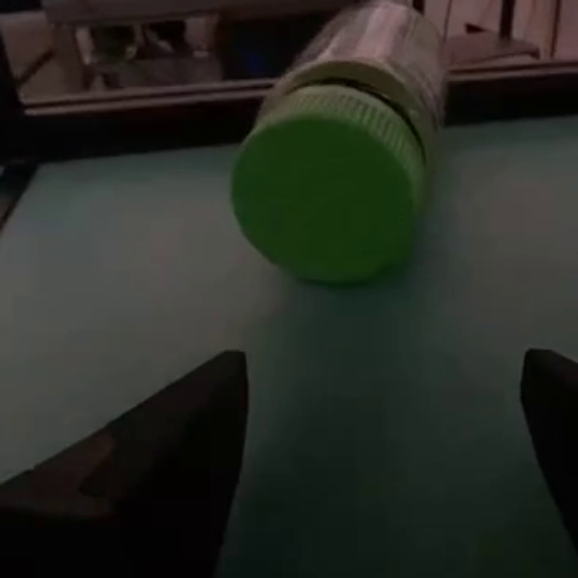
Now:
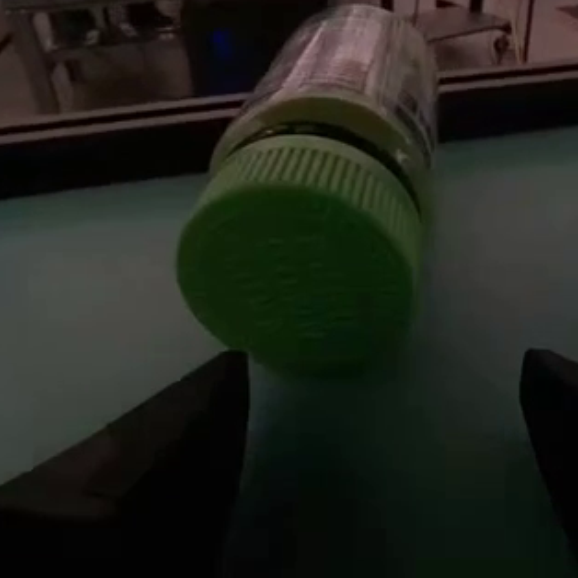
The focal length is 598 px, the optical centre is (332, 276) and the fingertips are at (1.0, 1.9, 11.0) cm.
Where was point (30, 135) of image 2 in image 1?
[104, 105]
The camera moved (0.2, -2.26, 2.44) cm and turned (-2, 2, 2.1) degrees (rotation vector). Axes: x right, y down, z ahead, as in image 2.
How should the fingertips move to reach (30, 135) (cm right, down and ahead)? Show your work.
Same point in image 1: (104, 105)
Lens distortion: small
Without the rotation = (104, 105) rotated by (2, -2, -2.1) degrees = (70, 89)
Shift in y = 89 - 135 = -46 px
Pixels from centre = 89 - 276 = -187 px
Depth = (focal length × move down - pixels from centre × move ahead) / shift = (598 × (-2.26) - (-187) × 2.44) / (-46) = (-1351.48 - (-456.28)) / (-46) = -895.2 / (-46) = 19.5 cm
Right of the camera = (x - centre x) × depth / focal length = (30 - 332) × 19.5 / 598 = -9.8 cm
Down from the camera = (y - centre y) × depth / focal length = (135 - 276) × 19.5 / 598 = -4.6 cm
Offset = (right, down, depth) - fingertips = (-9.8, -4.6, 19.5) - (1.0, 1.9, 11.0) = (-10.8, -6.5, 8.5) cm
Would closing now pinch that exact spot? no
